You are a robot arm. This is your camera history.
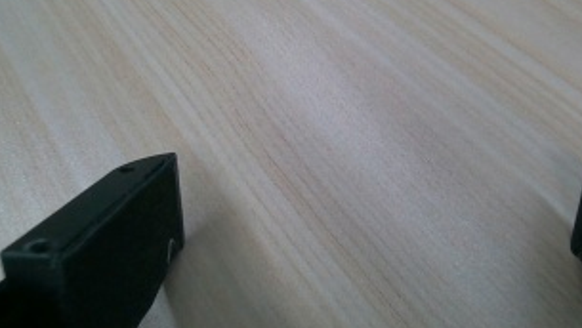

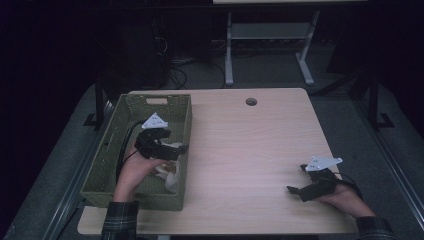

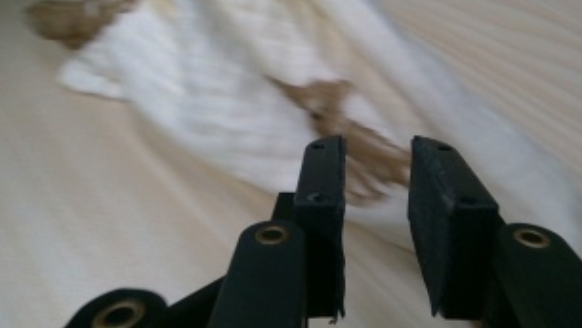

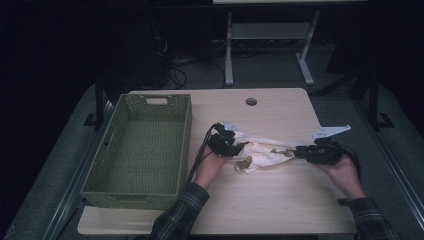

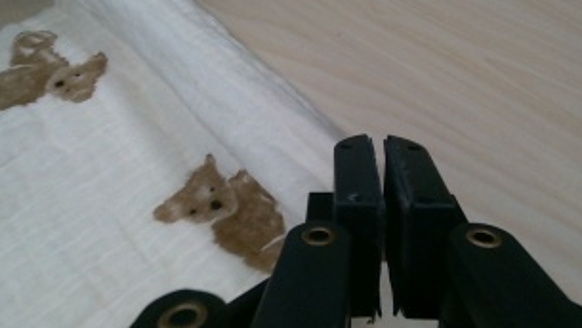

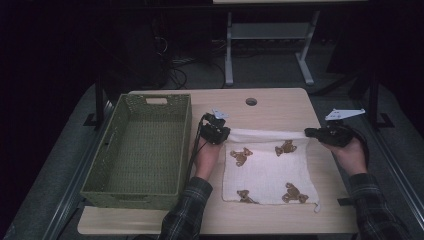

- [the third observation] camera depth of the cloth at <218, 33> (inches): 7.2
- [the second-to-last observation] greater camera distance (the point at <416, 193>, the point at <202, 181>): point at <202, 181>
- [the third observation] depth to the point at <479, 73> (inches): 7.0
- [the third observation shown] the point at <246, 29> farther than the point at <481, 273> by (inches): 4.8
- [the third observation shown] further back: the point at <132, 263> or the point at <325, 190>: point at <132, 263>
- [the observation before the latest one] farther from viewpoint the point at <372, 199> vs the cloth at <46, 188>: cloth at <46, 188>
